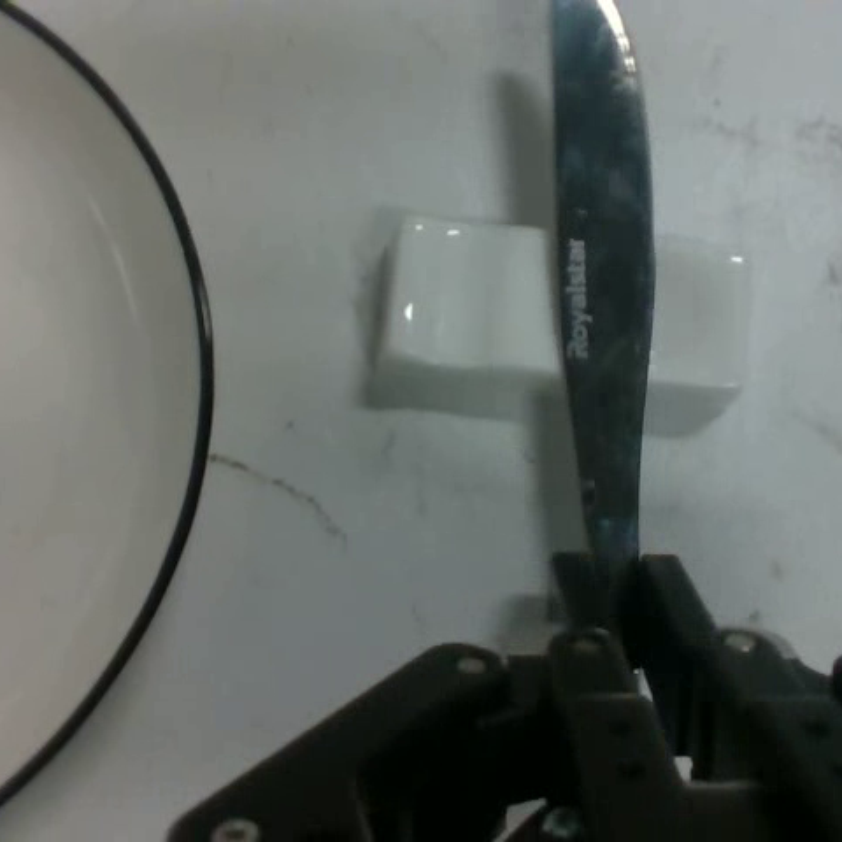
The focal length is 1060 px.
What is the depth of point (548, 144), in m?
0.224
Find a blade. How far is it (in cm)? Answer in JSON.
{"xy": [606, 228], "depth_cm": 18.3}
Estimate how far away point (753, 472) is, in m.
0.212
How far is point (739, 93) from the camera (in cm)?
22.8
